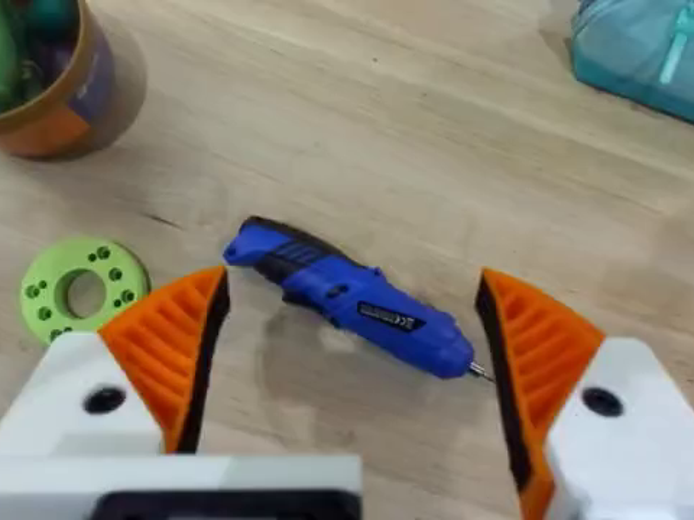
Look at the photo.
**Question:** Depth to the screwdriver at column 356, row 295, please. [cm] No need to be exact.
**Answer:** Roughly 39 cm from the viewpoint.

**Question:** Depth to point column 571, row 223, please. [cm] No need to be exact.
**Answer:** Roughly 45 cm from the viewpoint.

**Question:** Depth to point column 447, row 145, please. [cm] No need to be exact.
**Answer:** Roughly 45 cm from the viewpoint.

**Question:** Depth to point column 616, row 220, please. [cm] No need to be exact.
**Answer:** Roughly 46 cm from the viewpoint.

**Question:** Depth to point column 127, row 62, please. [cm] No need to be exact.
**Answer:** Roughly 44 cm from the viewpoint.

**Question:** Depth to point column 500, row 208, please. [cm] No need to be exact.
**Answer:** Roughly 45 cm from the viewpoint.

